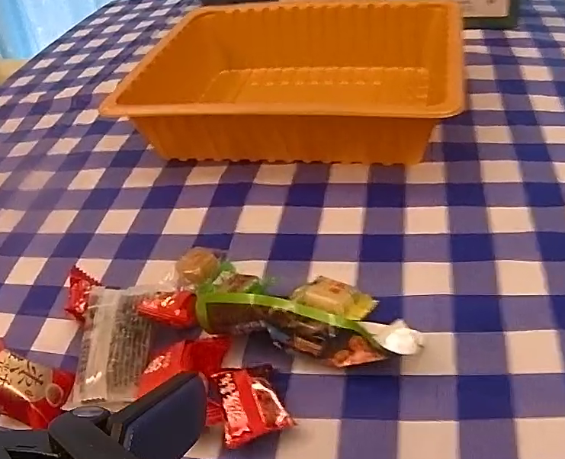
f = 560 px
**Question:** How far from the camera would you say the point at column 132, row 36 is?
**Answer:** 74.4 cm.

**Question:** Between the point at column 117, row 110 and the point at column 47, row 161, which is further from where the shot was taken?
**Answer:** The point at column 47, row 161.

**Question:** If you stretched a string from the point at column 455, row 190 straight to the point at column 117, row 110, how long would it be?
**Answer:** 25.9 cm.

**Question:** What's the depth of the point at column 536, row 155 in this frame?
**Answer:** 40.4 cm.

